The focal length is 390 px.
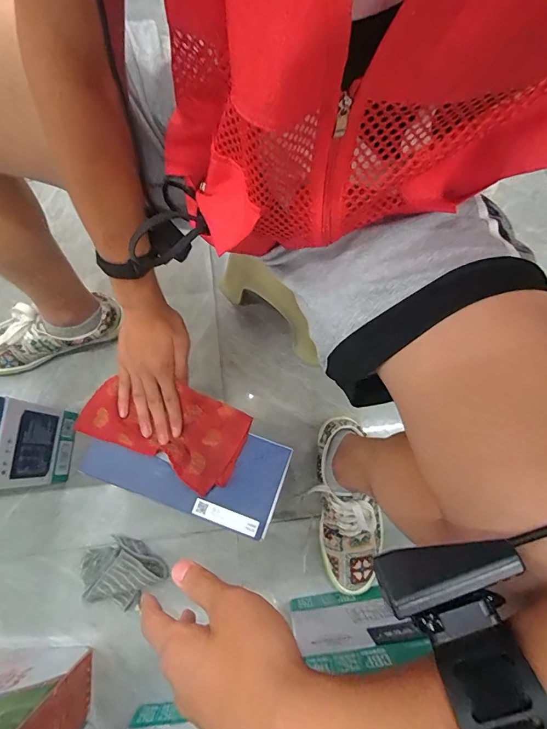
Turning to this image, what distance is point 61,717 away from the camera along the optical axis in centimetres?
55.2

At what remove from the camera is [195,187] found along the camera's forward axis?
40.3 centimetres

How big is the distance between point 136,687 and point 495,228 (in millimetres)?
841

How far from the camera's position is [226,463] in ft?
1.729

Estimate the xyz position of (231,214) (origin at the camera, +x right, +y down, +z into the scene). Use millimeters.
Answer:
(-40, -141, 366)

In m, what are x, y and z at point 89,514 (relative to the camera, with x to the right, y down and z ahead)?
(-0.328, 0.268, 0.694)

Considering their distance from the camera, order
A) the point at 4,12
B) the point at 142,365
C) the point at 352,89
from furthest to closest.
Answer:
the point at 142,365 → the point at 4,12 → the point at 352,89

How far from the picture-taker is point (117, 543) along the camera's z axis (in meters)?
0.676

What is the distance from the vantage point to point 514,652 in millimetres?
169

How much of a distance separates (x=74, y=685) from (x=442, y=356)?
724mm

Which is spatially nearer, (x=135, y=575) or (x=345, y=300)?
(x=345, y=300)

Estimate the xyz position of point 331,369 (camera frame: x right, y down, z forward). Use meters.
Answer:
(0.068, 0.006, 0.458)

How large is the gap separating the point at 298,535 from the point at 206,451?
0.302 meters

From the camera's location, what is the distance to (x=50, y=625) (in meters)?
0.661

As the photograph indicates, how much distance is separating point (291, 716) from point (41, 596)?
69.1 centimetres

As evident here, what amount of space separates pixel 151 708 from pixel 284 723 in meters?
0.599

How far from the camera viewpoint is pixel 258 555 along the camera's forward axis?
2.287 feet

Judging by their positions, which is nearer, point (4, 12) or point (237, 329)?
point (4, 12)

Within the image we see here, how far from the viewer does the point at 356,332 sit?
1.255 feet

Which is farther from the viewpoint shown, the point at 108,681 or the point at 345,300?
the point at 108,681

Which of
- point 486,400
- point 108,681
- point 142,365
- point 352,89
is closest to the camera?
point 352,89

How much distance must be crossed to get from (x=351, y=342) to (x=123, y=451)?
36.2 centimetres

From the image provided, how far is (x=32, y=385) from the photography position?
0.764 meters
